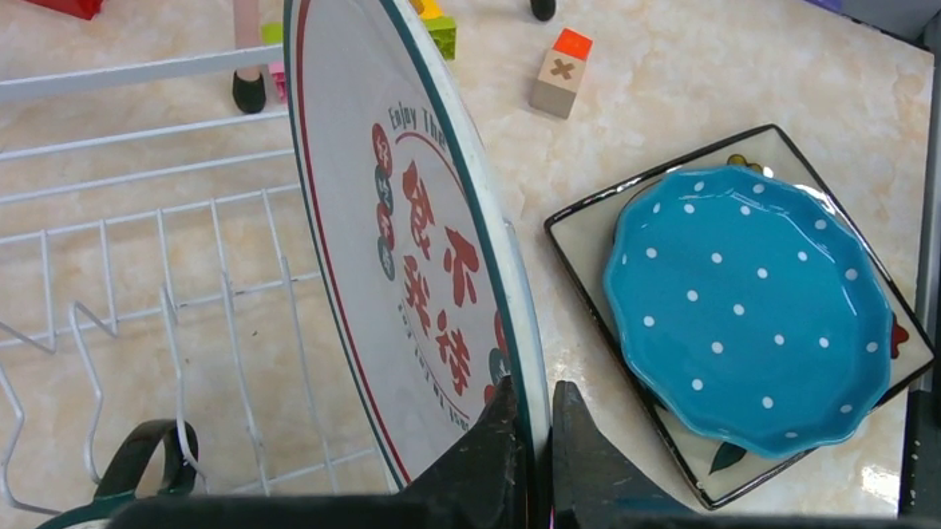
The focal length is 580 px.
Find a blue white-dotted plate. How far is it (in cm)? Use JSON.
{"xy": [748, 301], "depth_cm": 38.2}
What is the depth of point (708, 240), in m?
0.392
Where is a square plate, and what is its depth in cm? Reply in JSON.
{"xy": [578, 228], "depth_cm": 38.3}
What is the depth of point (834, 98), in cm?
48.7
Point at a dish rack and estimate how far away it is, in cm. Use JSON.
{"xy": [145, 311], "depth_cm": 33.9}
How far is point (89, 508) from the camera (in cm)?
21.5
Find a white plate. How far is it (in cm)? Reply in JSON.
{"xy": [418, 248], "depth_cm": 17.0}
